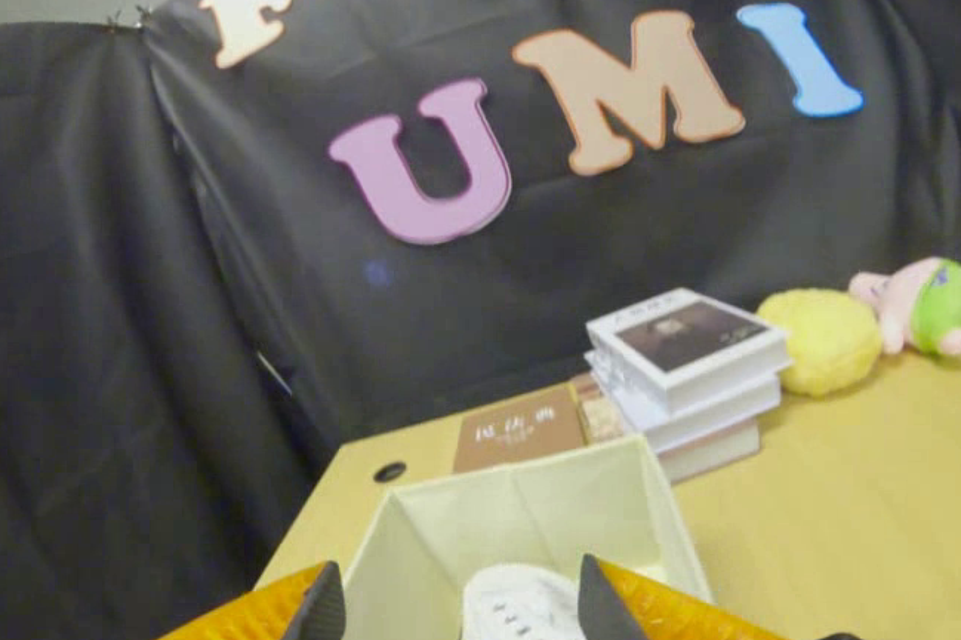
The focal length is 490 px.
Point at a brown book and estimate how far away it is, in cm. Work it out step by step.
Location: (526, 430)
Edges: (457, 446), (574, 414)
Span in pixels = √((574 - 457)² + (446 - 414)²) = 121 px
Actual span ≈ 16.3 cm
Distance from the camera = focal length × actual span / span in pixels = 490 × 16.3 / 121 = 66.0 cm
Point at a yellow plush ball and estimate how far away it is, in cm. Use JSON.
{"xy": [829, 323], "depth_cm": 44.5}
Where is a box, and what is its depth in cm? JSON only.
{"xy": [572, 504], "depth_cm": 32.1}
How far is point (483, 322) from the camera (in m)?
0.92
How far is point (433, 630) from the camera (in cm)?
31.6
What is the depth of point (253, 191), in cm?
84.2
